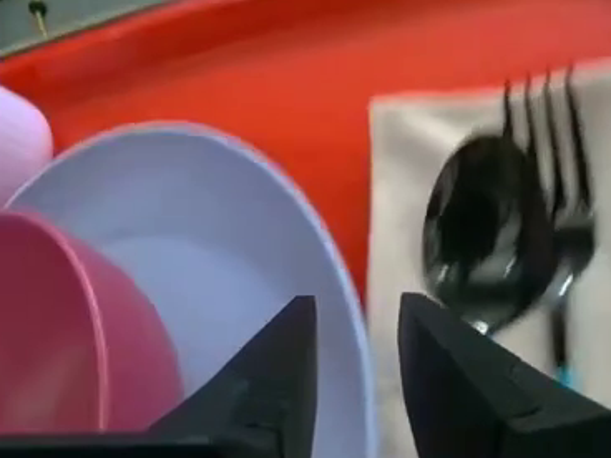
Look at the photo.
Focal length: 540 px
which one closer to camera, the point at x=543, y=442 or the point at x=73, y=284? the point at x=543, y=442
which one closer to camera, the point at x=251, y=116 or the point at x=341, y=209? the point at x=341, y=209
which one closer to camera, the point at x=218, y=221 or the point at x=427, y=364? the point at x=427, y=364
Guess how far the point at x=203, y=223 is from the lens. 24.6 centimetres
